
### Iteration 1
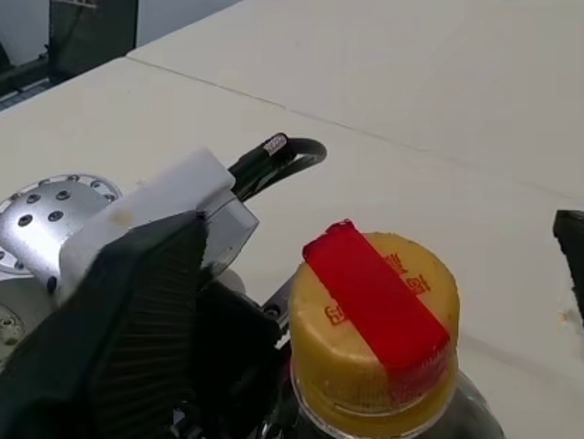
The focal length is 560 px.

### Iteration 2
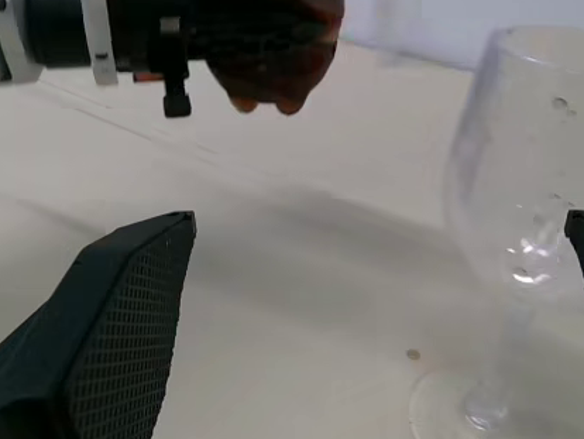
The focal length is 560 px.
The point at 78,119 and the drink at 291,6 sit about 36.4 cm from each other.
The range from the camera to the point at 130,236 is 8.5 cm.
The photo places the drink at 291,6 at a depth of 24.1 cm.
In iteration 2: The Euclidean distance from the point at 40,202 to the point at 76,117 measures 15.4 cm.
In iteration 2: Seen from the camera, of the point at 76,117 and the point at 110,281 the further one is the point at 76,117.
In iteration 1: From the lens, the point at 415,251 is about 9.7 cm away.
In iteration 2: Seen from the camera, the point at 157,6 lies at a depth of 23.4 cm.
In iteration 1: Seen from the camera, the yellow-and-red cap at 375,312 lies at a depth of 8.8 cm.
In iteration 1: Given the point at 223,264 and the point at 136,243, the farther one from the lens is the point at 223,264.
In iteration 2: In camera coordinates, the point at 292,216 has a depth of 40.6 cm.
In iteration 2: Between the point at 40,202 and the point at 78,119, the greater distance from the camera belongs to the point at 78,119.
